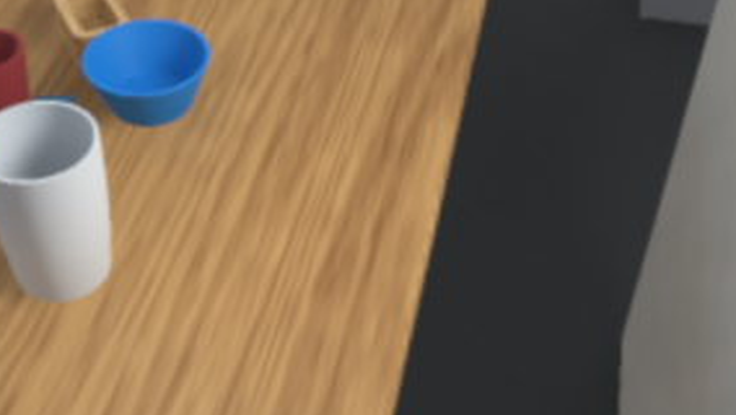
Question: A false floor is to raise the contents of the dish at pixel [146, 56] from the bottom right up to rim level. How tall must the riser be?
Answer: Around 45mm.

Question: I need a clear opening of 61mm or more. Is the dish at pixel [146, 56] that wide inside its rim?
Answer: Yes.

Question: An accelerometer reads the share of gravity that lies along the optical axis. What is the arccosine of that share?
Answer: Around 46 deg.

